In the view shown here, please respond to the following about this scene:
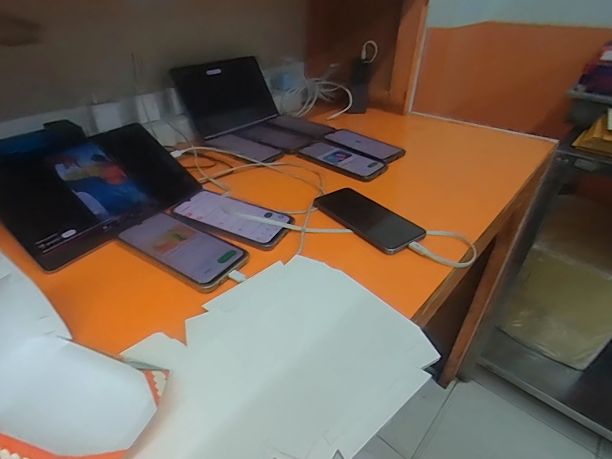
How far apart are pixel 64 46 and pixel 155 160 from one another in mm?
286

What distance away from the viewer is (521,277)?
1053 millimetres

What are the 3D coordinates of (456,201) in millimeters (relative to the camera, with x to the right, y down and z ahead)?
(463, -88, 1122)

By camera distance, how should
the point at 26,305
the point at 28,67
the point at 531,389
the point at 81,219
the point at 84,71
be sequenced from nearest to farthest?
the point at 26,305 < the point at 81,219 < the point at 28,67 < the point at 84,71 < the point at 531,389

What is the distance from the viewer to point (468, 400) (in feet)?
3.73

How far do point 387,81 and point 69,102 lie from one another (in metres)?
0.75

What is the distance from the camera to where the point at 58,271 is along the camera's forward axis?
39.8 cm

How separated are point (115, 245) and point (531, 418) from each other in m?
1.25

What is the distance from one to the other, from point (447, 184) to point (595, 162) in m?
0.39

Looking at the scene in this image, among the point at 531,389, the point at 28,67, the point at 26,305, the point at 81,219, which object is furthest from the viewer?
the point at 531,389

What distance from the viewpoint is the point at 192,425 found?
26.8 centimetres

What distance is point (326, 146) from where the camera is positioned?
716mm

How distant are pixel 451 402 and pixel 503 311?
331mm

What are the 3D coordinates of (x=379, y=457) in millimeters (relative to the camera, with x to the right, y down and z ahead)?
(199, 627, 986)

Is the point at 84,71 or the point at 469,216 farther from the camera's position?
the point at 469,216

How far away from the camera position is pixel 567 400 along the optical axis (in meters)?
1.21

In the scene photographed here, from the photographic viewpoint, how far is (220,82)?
78.2 centimetres

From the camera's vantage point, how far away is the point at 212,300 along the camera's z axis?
37.3 centimetres

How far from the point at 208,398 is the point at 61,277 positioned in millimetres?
240

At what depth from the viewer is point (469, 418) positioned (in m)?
1.10

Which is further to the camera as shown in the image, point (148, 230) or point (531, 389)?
point (531, 389)

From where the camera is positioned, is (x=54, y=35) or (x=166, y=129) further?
(x=166, y=129)

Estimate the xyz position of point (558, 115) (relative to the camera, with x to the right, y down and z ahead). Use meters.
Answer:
(0.584, -0.265, 0.853)
